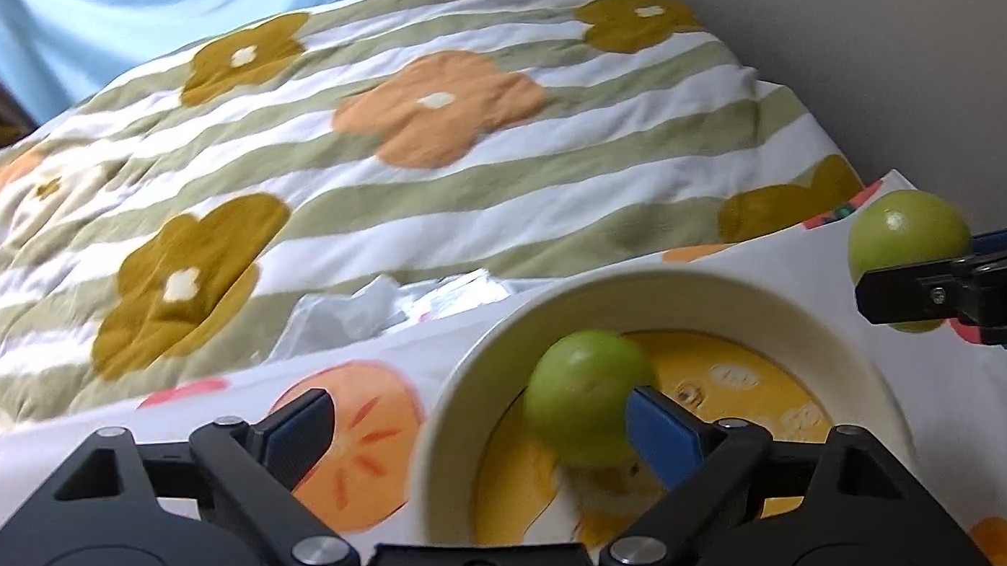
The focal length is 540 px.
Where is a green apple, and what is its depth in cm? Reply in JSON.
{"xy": [583, 381], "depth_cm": 18.5}
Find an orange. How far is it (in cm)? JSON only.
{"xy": [354, 488], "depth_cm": 21.7}
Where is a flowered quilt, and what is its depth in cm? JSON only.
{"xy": [515, 120], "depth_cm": 69.0}
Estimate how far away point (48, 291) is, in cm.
60.9
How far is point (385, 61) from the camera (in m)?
0.822
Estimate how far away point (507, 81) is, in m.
0.749
